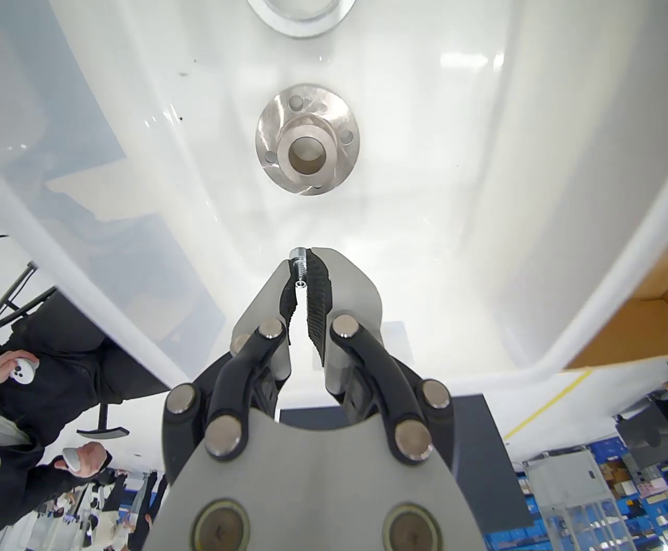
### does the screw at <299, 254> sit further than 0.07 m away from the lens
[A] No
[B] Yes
[B] Yes

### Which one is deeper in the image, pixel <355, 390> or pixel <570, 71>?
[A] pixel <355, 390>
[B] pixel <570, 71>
[B] pixel <570, 71>

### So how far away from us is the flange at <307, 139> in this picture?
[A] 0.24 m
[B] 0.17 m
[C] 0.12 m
[C] 0.12 m

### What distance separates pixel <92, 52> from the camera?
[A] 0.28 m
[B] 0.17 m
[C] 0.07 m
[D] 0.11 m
[D] 0.11 m

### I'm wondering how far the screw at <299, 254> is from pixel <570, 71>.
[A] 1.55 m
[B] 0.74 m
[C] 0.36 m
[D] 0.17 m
[D] 0.17 m

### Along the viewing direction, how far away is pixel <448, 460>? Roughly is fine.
0.06 m

